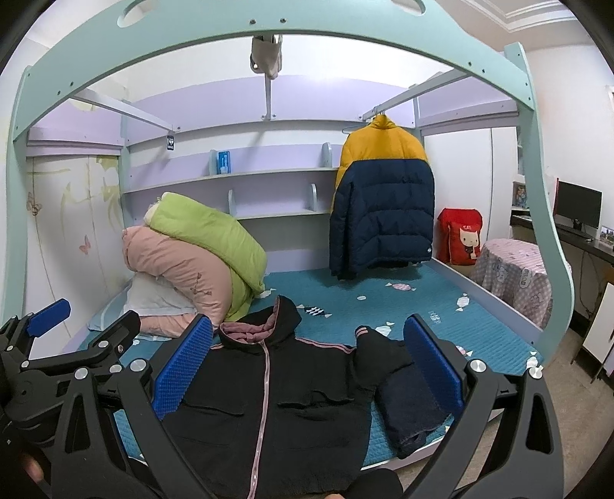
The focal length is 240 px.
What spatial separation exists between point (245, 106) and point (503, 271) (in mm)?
1551

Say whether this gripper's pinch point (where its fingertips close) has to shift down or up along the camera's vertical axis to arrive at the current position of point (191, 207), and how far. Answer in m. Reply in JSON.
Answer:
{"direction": "up", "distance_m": 0.222}

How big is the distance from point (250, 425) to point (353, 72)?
1700mm

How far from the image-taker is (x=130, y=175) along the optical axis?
1115mm

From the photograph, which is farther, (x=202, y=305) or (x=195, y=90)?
(x=195, y=90)

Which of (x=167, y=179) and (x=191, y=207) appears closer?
(x=191, y=207)

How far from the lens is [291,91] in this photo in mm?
1114

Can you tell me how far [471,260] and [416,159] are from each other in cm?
89.9

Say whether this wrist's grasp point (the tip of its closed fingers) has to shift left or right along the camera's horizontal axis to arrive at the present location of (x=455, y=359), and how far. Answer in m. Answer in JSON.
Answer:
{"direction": "right", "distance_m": 0.058}

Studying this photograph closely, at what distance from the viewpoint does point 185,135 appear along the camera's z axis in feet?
3.672

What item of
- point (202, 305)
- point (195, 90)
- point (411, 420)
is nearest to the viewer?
point (411, 420)

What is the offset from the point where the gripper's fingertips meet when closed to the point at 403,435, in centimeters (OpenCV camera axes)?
(22.0, 39.6, 26.0)

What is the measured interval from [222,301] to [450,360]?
0.890 metres

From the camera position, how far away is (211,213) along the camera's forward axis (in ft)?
3.317

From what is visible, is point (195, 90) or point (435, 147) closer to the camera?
point (195, 90)

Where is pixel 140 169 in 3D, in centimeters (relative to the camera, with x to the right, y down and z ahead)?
(-102.0, -48.7, 112.1)

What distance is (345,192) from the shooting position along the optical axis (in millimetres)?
1018

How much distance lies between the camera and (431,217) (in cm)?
108.3

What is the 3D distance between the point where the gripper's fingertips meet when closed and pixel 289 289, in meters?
1.130

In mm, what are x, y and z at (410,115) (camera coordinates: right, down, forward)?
(662, -864, 1247)

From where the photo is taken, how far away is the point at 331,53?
105.5 centimetres

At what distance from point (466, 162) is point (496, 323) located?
1251mm

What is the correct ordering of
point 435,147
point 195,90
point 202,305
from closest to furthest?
point 202,305, point 195,90, point 435,147

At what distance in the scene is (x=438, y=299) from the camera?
1.048 metres

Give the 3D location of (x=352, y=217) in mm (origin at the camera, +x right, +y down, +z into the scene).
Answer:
(203, -147, 1058)

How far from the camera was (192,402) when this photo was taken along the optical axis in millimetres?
504

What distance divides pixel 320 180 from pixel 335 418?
113.5 centimetres
